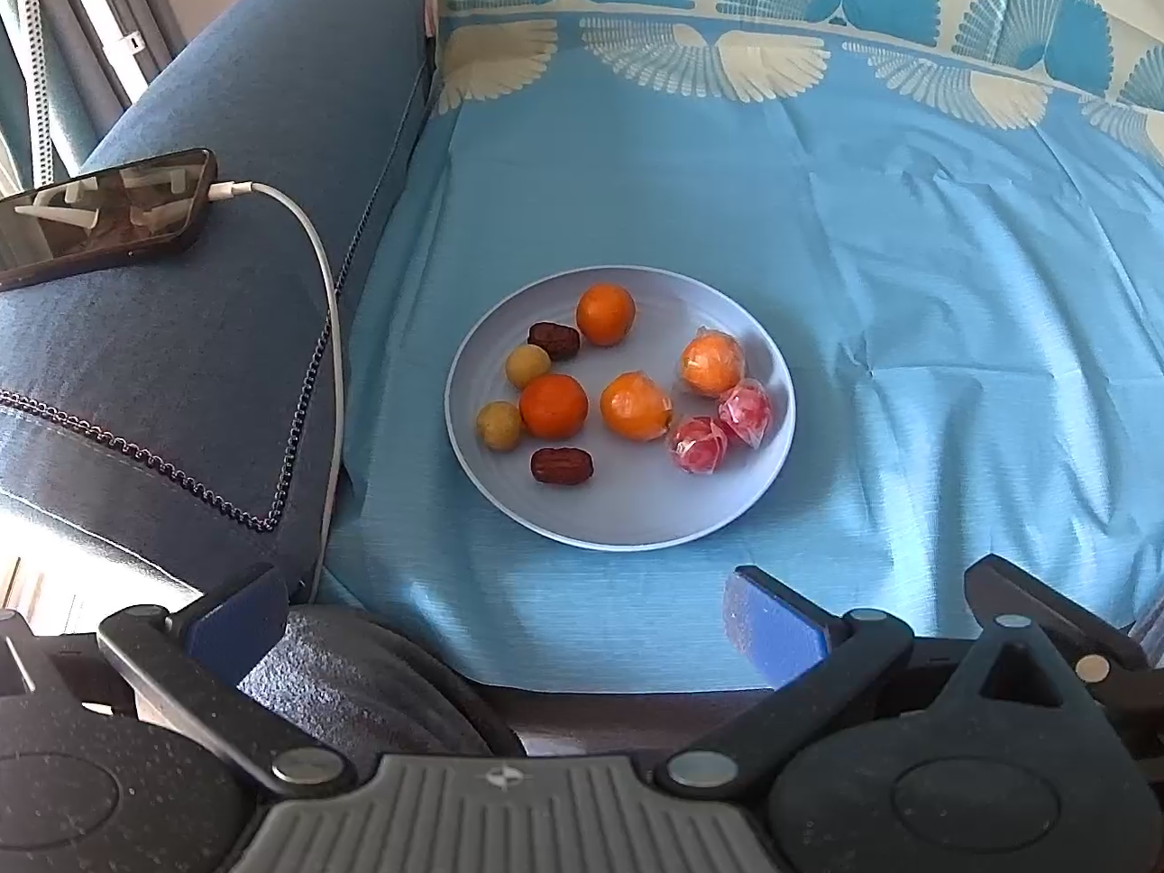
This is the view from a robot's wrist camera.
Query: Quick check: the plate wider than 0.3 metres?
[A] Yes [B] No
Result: B
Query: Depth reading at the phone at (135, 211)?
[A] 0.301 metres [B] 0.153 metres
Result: A
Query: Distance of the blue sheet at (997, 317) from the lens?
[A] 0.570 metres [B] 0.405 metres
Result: B
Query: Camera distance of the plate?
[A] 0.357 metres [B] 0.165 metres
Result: A
